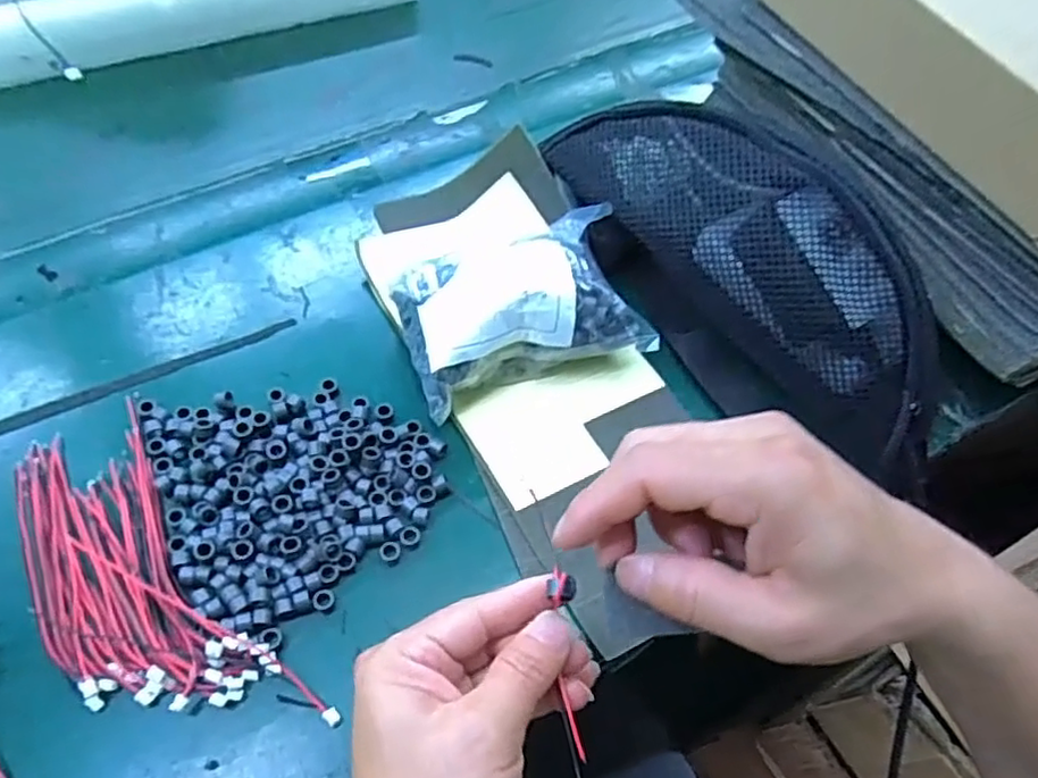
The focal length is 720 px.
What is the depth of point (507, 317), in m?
0.392
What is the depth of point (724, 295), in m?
0.371
